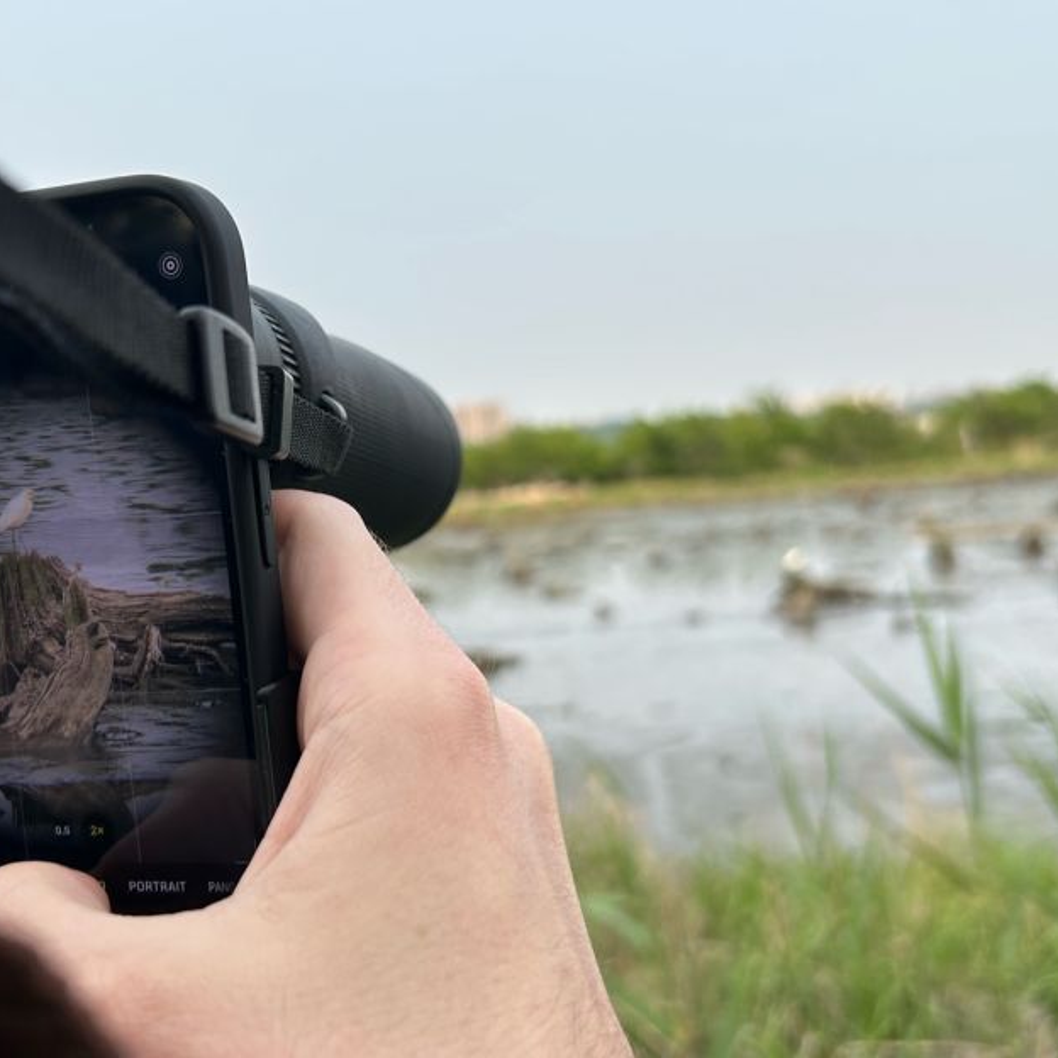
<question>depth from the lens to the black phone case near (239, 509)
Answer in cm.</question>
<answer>about 40.3 centimetres</answer>
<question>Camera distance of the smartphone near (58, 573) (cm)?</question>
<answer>about 41.5 centimetres</answer>
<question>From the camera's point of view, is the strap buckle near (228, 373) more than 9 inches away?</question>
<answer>yes</answer>
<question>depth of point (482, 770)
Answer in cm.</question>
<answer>about 36.3 centimetres</answer>
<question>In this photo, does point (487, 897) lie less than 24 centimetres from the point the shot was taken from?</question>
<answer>no</answer>
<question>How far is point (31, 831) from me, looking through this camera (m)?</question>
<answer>about 0.426 metres</answer>
